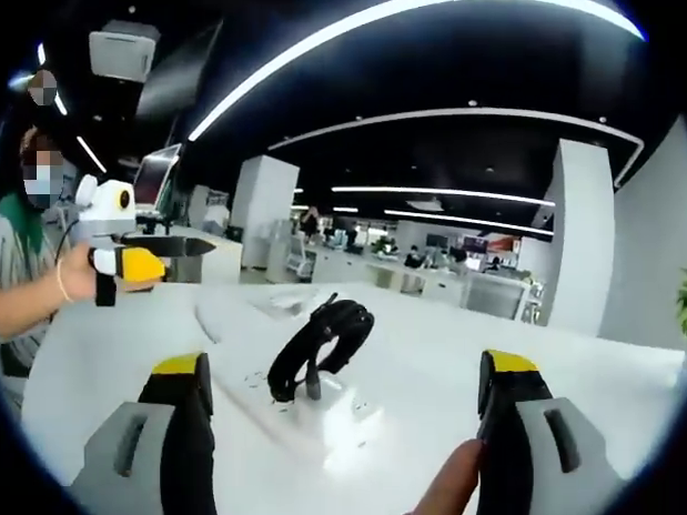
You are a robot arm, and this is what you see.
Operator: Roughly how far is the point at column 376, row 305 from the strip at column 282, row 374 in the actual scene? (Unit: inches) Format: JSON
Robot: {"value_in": 25.4}
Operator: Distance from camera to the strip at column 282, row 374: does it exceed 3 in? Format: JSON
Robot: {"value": true}
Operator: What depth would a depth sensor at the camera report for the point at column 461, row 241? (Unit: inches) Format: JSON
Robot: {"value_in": 175.8}
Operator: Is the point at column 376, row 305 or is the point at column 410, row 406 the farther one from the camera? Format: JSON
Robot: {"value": "point at column 376, row 305"}
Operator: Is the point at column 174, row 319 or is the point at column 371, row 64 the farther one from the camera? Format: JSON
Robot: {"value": "point at column 371, row 64"}
